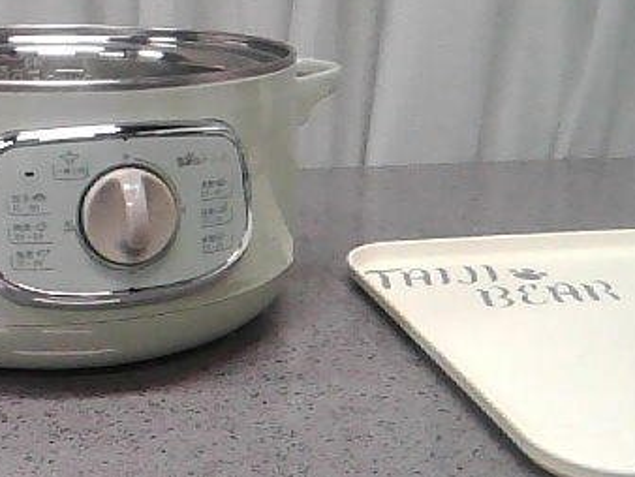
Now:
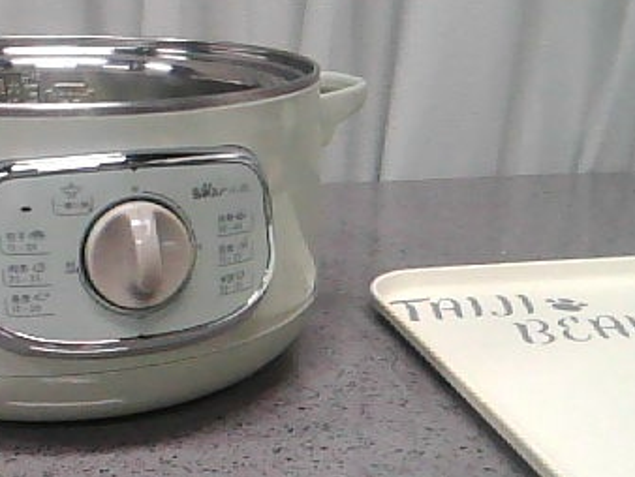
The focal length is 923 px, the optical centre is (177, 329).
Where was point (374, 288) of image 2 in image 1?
[351, 258]
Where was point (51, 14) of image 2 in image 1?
[53, 7]
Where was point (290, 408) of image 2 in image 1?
[268, 361]
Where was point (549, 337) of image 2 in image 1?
[508, 301]
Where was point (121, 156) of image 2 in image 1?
[114, 128]
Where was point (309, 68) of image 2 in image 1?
[285, 52]
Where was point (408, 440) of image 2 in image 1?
[373, 387]
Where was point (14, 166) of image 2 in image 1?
[18, 136]
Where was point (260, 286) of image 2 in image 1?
[239, 246]
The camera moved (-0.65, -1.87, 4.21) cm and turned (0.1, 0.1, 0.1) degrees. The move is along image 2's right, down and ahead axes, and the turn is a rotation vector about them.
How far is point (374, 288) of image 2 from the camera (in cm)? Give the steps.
Same point in image 1: (351, 258)
Lens distortion: small
With the camera's turn undone = (351, 258) rotated by (-0.1, -0.1, -0.1) degrees = (349, 259)
Shift in y = 259 - 288 = -29 px
Pixels from centre = 259 - 329 = -70 px
Depth = (focal length * move down - pixels from centre * move ahead) / shift = (923 * (-1.87) - (-70) * 4.21) / (-29) = (-1726.01 - (-294.7)) / (-29) = -1431.31 / (-29) = 49.4 cm
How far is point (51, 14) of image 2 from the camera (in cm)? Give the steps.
Same point in image 1: (53, 7)
Lens distortion: small
With the camera's turn undone = (53, 7) rotated by (-0.1, -0.1, -0.1) degrees = (51, 9)
Shift in y = 9 - 14 = -5 px, too small to triangulate
Depth ~ 70.9 cm
